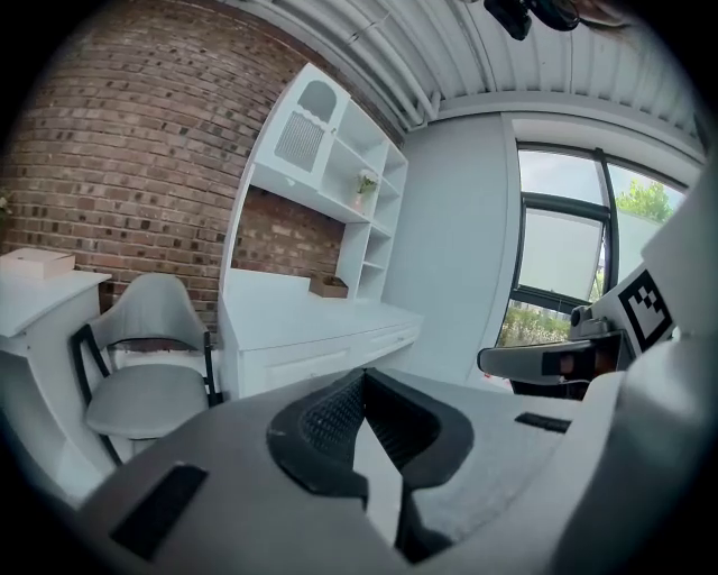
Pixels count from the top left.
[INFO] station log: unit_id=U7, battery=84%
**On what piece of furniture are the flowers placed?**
On the white shelving unit

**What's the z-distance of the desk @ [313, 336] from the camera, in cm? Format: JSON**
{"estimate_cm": 44.8}

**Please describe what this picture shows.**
The picture shows a wide-angle view of a room with a brick wall, a grey chair, white furniture with shelves, and a large window, with parts of a gripper in the foreground.

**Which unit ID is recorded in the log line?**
U7

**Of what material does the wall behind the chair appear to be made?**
The wall appears to be made of brick.

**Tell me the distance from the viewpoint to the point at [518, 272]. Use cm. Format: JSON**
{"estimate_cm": 110.3}

